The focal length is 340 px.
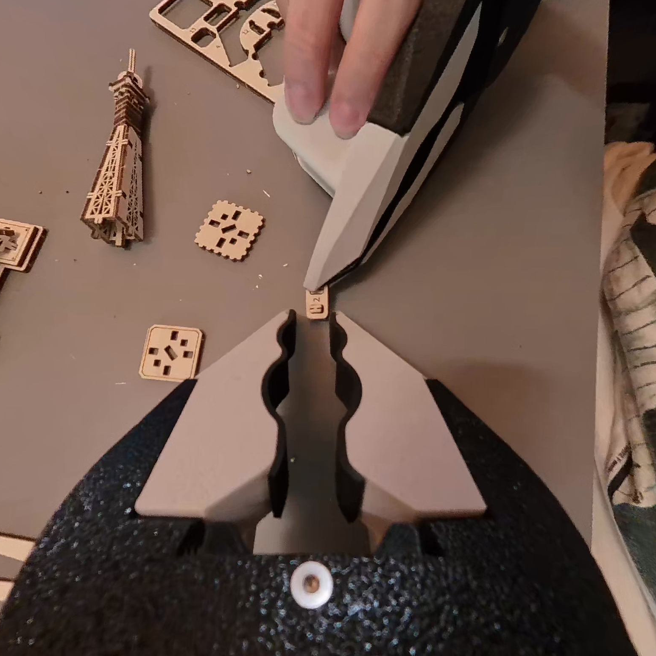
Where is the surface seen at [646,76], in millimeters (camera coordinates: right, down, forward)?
(203, -160, 239)

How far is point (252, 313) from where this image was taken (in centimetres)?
15.9

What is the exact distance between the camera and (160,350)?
15.2 cm

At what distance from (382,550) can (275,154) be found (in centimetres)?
18.7

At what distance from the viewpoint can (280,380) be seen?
103mm

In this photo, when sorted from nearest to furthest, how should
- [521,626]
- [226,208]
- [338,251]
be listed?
[521,626] → [338,251] → [226,208]

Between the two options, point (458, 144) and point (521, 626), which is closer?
point (521, 626)

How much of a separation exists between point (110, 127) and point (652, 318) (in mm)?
287

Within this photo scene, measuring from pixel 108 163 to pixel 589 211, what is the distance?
230mm

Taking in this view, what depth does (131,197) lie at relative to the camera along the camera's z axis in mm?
167

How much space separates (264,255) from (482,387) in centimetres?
11.6

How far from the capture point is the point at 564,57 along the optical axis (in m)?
0.198

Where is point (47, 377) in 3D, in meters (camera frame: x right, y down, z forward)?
(-0.130, 0.023, 0.152)

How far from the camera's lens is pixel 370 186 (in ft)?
0.405

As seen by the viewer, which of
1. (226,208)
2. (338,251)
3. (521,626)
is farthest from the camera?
(226,208)

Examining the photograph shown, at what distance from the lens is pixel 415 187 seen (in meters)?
0.161

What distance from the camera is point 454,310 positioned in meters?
0.157

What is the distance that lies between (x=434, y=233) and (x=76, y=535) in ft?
0.552

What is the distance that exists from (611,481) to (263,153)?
0.236 m

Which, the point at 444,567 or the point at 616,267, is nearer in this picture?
the point at 444,567

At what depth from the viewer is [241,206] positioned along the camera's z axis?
177 mm

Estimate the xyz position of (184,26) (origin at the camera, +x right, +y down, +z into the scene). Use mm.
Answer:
(-87, -181, 215)
